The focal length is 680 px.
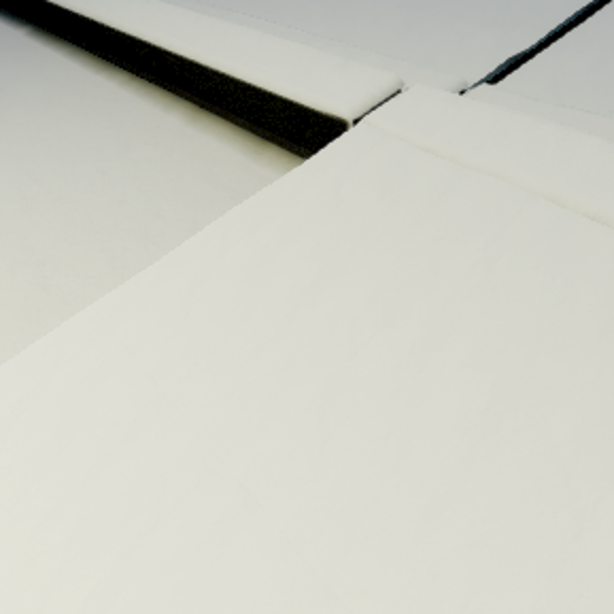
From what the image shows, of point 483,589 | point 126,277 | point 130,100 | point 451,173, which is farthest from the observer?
point 130,100

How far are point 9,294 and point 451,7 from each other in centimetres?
288

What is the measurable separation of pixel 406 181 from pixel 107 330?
112 centimetres

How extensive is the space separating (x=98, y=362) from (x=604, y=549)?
4.44 ft

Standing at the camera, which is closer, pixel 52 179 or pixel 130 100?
pixel 52 179

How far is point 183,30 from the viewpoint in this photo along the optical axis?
3.67m

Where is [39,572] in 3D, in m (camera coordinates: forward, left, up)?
(1.68, 0.62, -0.58)

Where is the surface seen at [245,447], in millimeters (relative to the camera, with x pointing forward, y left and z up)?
(1775, 157, -325)

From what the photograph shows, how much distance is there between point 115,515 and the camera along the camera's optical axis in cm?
173

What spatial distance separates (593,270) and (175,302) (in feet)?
4.00

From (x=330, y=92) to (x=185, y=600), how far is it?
2.01 m

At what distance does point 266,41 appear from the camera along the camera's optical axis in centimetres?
329

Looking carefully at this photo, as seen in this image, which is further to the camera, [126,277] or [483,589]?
[126,277]

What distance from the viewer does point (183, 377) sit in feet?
6.47

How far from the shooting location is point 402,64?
10.9 ft

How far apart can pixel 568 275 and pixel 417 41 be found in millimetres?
2153

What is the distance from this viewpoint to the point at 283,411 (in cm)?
182

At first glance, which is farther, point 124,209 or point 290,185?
point 124,209

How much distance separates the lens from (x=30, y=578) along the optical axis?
5.48 feet

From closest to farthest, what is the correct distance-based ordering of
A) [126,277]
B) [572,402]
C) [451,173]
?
[572,402], [451,173], [126,277]

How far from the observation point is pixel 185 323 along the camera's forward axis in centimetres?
210

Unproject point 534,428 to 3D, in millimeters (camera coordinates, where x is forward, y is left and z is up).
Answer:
(1660, -503, -250)

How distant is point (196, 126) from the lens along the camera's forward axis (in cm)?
387
